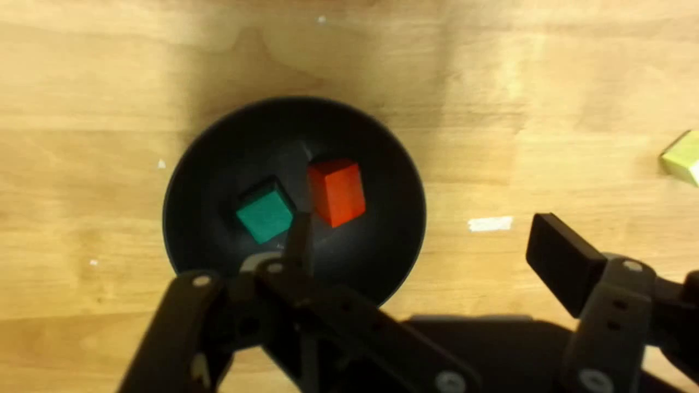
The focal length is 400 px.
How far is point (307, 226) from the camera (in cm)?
14.2
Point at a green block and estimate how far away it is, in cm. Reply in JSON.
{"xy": [680, 154], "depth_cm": 35.0}
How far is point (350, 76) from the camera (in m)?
0.305
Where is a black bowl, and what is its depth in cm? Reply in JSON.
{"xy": [282, 132], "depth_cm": 30.3}
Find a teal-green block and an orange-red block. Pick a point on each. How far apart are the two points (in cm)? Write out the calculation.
Teal-green block: at (265, 216), depth: about 30.7 cm
Orange-red block: at (333, 175), depth: about 30.2 cm
Difference across the image: about 6.1 cm
Depth difference = 30.7 - 30.2 = 0.5 cm
Distance = sqrt(difference across the image^2 + depth difference^2) = sqrt(6.1^2 + 0.5^2) = 6.1 cm
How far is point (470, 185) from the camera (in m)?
0.343
